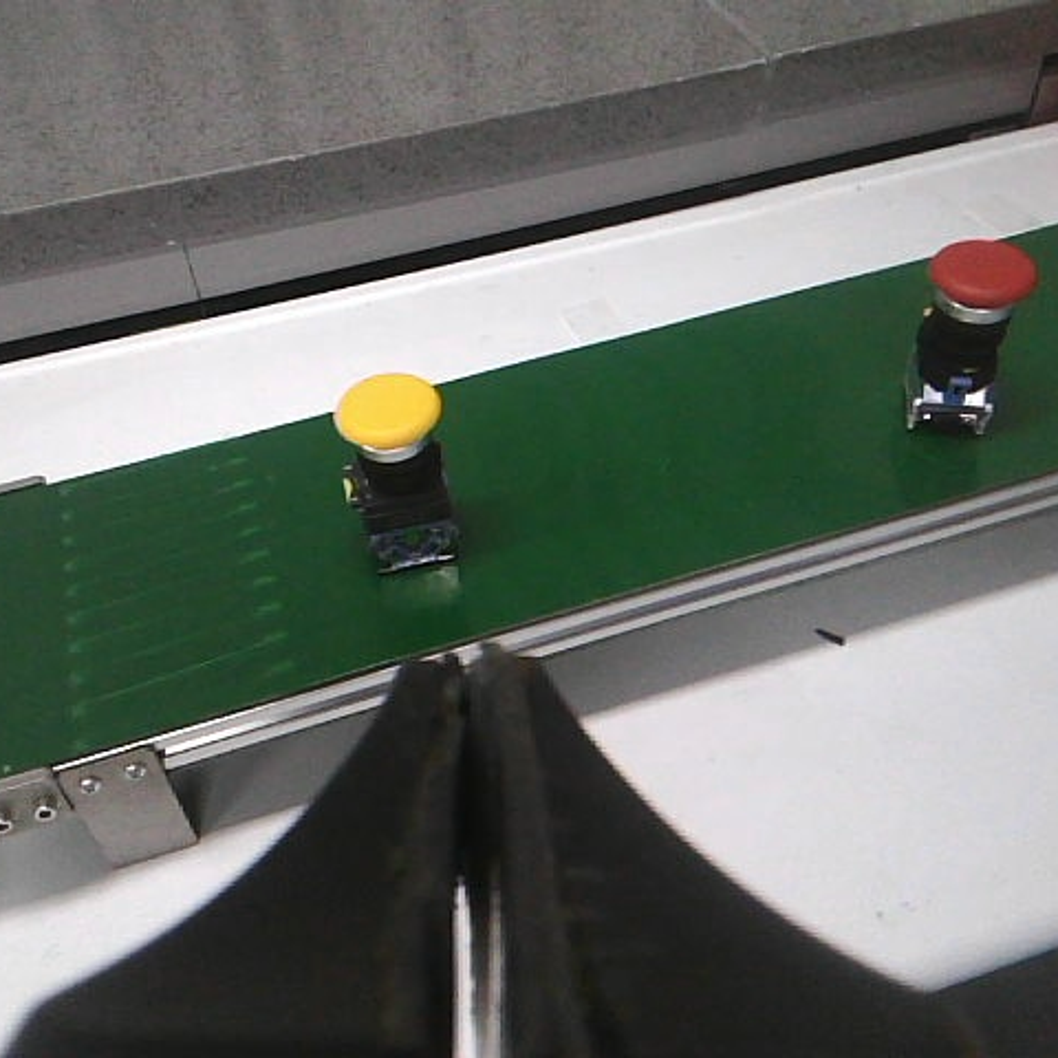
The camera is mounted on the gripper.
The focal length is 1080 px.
Let's figure out how wide the yellow button at (389, 413) is. Use centimeters. Roughly is fine. 4
